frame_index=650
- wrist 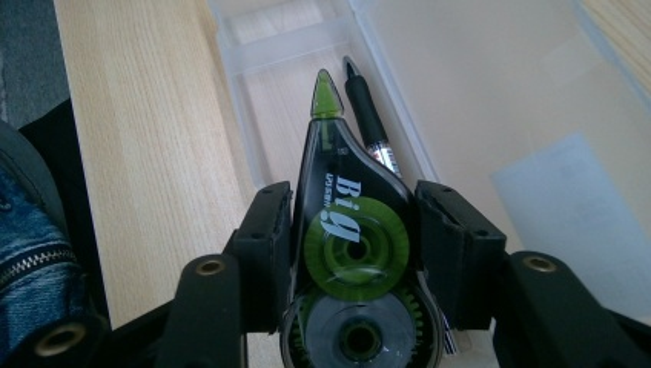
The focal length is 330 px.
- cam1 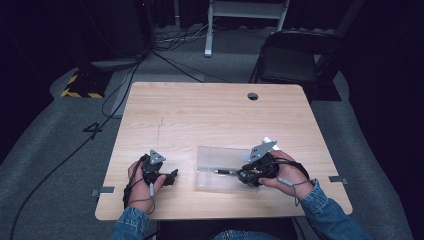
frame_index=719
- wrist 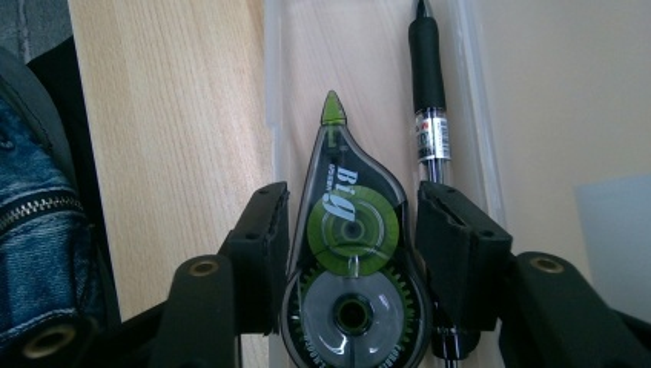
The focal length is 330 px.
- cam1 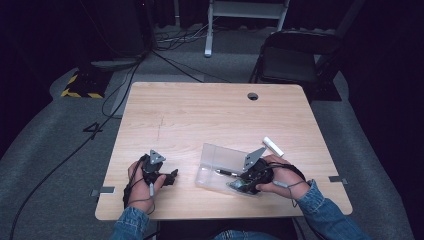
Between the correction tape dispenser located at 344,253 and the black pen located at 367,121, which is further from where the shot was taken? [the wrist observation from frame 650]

the black pen

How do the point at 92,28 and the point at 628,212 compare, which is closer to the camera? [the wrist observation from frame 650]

the point at 628,212

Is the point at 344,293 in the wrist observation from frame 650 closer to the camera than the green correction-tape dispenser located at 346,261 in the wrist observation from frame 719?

yes

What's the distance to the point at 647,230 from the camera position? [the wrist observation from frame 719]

about 4.6 in

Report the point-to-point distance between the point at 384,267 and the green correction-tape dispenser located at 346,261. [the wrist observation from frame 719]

about 0.9 in

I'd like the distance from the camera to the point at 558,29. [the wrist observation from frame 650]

about 7.3 in

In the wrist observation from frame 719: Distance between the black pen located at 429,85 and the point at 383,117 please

about 0.8 in

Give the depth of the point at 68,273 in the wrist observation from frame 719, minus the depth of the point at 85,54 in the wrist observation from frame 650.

-1.3 in

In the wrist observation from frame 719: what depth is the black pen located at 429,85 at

about 4.9 in

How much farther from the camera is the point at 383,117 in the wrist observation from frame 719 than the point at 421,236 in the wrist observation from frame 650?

1.7 in

